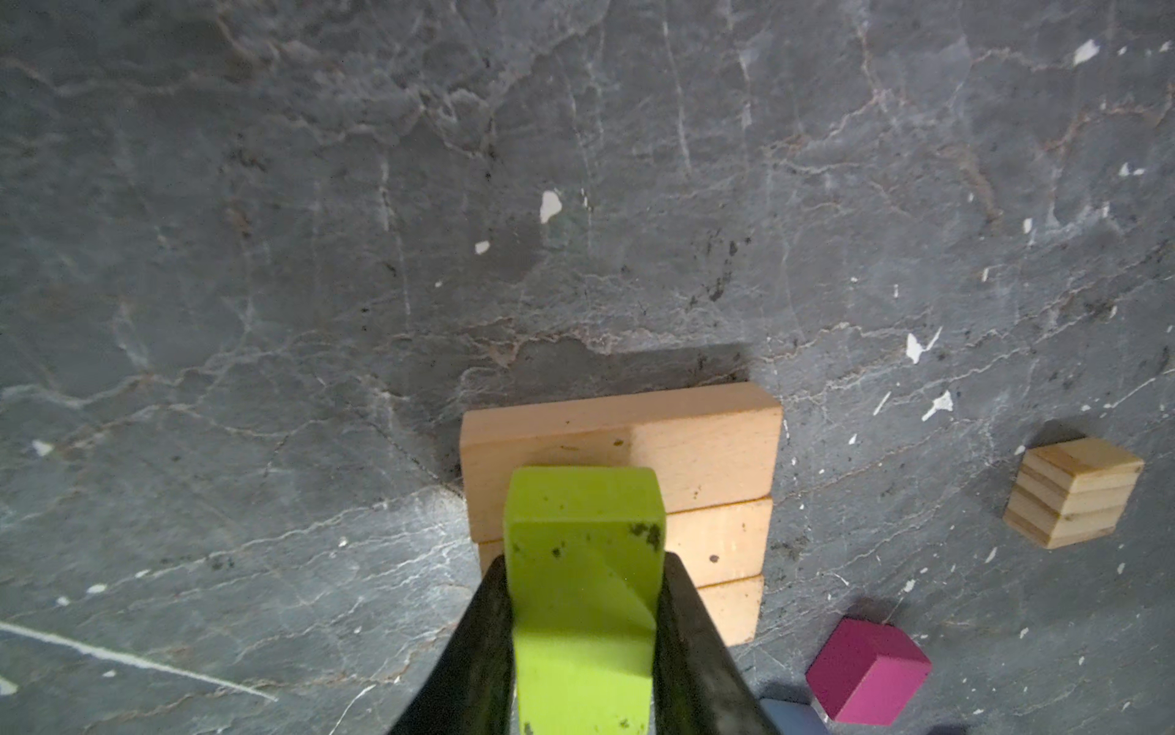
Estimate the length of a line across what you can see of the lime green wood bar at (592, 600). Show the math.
Actual span ~ 2.8 cm
Endpoints: (511, 600), (656, 600)
Span in pixels = 656 - 511 = 145 px
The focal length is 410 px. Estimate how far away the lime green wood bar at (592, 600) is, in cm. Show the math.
Distance from the camera = focal length * actual span / span in pixels = 410 * 2.8 / 145 = 7.9 cm
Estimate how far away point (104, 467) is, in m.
0.086
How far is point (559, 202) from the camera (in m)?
0.088
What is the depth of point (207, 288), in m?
0.080
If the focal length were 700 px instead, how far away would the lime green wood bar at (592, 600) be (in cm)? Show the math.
Distance from the camera = focal length * actual span / span in pixels = 700 * 2.8 / 145 = 13.5 cm
